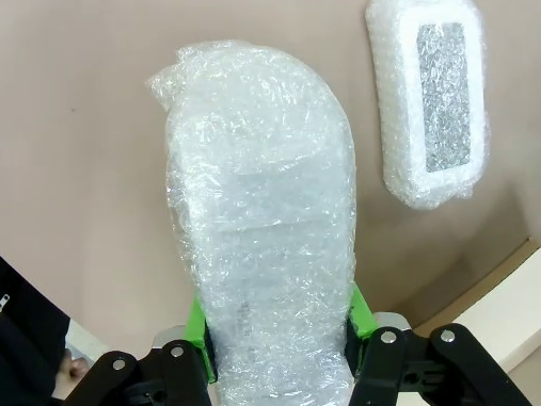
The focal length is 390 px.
Operator: From the viewpoint of this shot, is the surface at (222, 319) under 23 centimeters away?
Robot: Yep.
Operator: Say the depth of the surface at (400, 205).
Robot: 34.4 centimeters.
Operator: Estimate the camera's range to the surface at (81, 6).
Robot: 24.1 centimeters.
Operator: I'd like the distance from the camera to the surface at (95, 155).
Robot: 29.3 centimeters.
Operator: Please report the distance between the lens and the surface at (104, 229).
Robot: 32.3 centimeters.
Operator: What depth would a depth sensor at the camera report for the surface at (46, 109)?
Robot: 27.1 centimeters.
Operator: Tell me how far into the scene the surface at (109, 119) sits, measured from the camera.
Robot: 28.2 centimeters.
